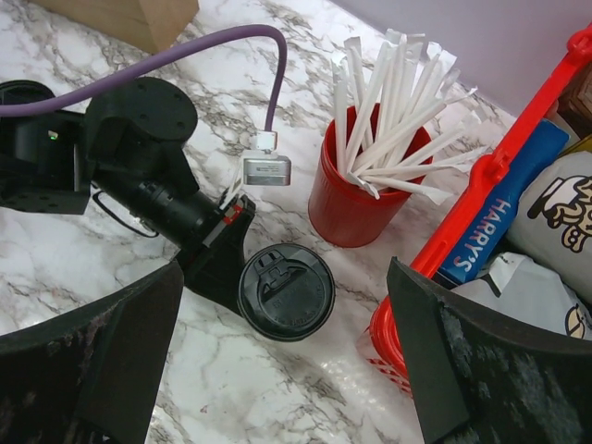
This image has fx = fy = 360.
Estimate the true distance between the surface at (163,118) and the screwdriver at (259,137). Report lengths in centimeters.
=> screwdriver not found
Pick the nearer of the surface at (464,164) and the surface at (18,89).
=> the surface at (464,164)
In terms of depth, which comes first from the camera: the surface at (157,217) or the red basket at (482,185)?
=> the red basket at (482,185)
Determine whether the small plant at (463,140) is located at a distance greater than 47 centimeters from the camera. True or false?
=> not found
